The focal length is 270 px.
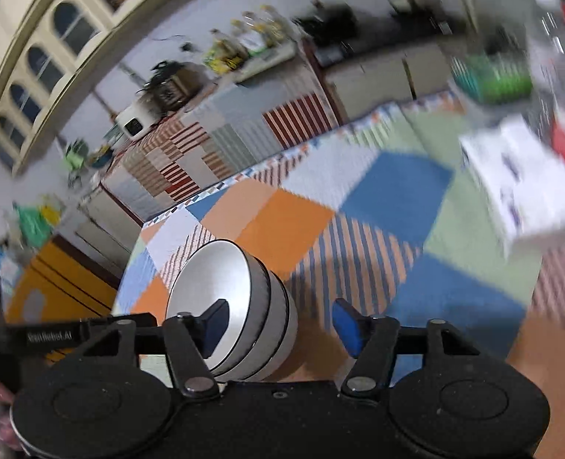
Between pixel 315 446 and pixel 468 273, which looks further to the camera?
pixel 468 273

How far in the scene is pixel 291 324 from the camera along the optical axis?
222 millimetres

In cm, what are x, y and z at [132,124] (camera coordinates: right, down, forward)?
(-83.5, -59.9, 129.2)

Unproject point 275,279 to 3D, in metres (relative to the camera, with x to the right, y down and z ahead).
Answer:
(-0.006, 0.041, 0.226)

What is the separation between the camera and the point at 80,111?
4.648 ft

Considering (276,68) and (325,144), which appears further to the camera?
(276,68)

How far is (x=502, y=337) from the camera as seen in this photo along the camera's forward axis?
0.159 metres

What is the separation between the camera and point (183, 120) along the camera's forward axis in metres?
1.133

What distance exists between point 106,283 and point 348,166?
0.662m

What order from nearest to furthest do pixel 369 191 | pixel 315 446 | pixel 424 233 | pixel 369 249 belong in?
pixel 315 446 → pixel 424 233 → pixel 369 249 → pixel 369 191

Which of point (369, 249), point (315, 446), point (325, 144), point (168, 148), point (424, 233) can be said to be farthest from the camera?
point (168, 148)

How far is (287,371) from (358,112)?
1.127m

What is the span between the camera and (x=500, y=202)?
180 mm

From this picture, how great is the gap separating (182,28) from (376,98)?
3.538 feet

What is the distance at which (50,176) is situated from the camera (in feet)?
5.740

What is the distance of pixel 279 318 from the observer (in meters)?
0.207

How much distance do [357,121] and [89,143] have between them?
2.023m

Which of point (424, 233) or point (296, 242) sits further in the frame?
point (296, 242)

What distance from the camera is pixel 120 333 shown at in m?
0.072

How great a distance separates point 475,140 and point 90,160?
215.6cm

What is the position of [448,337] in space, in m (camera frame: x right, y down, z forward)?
(0.055, 0.035, 0.073)

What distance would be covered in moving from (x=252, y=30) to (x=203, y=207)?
1.150 metres

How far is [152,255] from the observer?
0.516 metres
